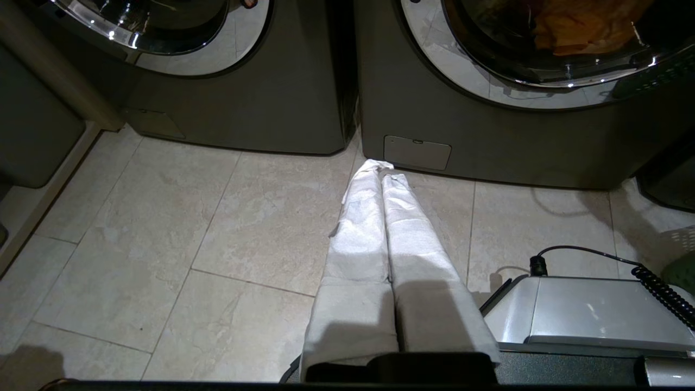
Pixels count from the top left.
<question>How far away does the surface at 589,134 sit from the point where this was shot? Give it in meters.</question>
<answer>Around 0.781 meters.</answer>
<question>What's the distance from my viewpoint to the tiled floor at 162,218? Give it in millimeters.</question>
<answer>Around 1160 millimeters.</answer>
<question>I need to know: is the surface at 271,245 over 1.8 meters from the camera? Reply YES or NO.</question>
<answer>NO.</answer>
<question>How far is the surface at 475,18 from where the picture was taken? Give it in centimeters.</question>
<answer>Around 64.8 centimeters.</answer>
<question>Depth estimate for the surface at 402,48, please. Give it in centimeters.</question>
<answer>Around 69.1 centimeters.</answer>
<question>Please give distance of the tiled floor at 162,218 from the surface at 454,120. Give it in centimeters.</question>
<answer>Around 94.3 centimeters.</answer>
